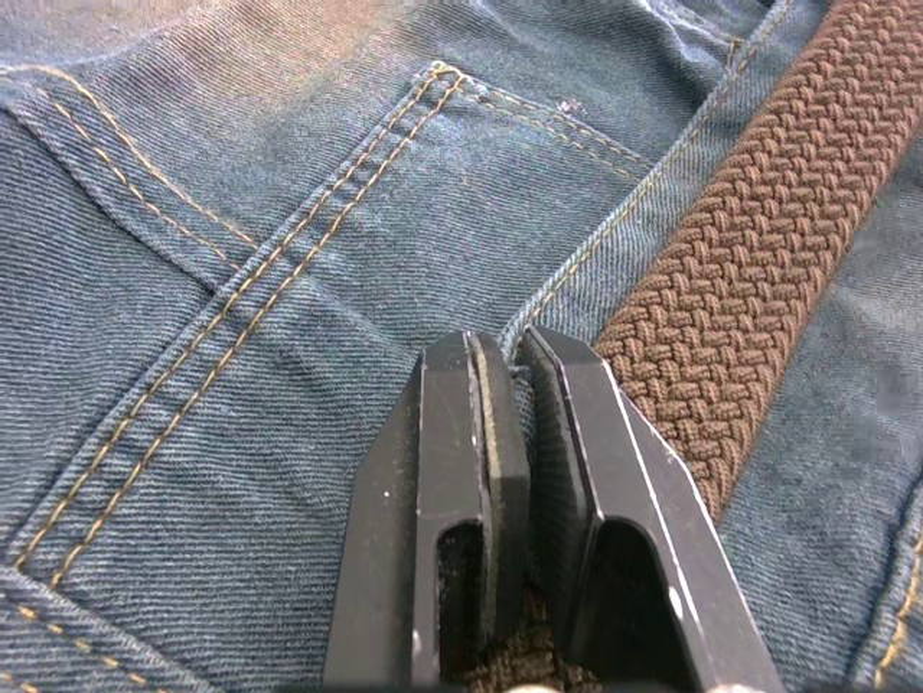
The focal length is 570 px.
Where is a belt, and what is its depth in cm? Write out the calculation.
Location: (752, 275)
Endpoints: (699, 200), (836, 269)
Size in pixels = √((836 − 699)² + (269 − 200)²) = 153 px
Real size ≈ 2.9 cm
Distance from the camera = focal length × real size / size in pixels = 570 × 2.9 / 153 = 10.8 cm
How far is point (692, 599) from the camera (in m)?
0.052
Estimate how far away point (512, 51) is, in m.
0.142
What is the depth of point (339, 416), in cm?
9.5
